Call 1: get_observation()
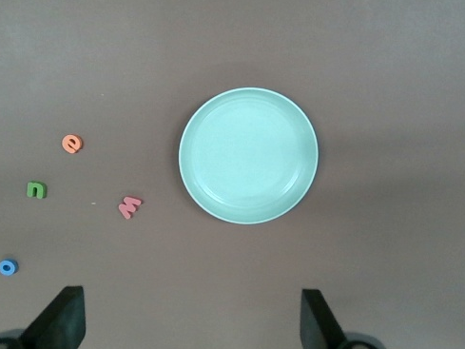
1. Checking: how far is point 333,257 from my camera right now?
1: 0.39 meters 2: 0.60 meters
2
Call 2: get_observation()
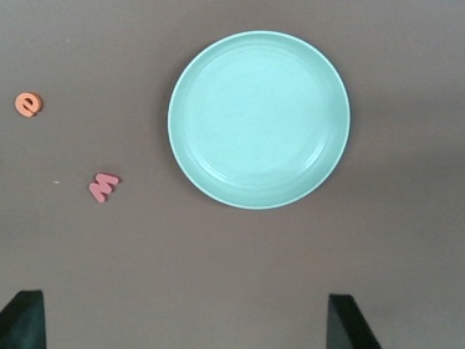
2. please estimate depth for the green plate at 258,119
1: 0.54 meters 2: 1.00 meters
1
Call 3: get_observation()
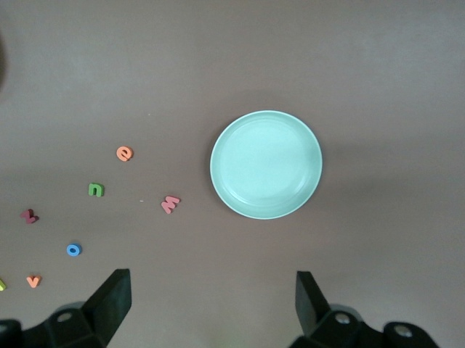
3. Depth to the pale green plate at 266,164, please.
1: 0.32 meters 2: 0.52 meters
2
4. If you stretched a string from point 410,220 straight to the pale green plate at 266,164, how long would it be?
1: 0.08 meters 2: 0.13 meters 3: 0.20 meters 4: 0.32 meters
4
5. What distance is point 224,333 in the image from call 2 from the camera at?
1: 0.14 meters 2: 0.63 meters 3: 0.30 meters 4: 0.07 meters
2
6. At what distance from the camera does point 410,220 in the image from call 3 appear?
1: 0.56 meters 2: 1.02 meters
1
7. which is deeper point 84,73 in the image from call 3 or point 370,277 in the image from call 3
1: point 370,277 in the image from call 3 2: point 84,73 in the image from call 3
1
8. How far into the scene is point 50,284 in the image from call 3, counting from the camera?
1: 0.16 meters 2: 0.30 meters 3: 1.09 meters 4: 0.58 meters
4
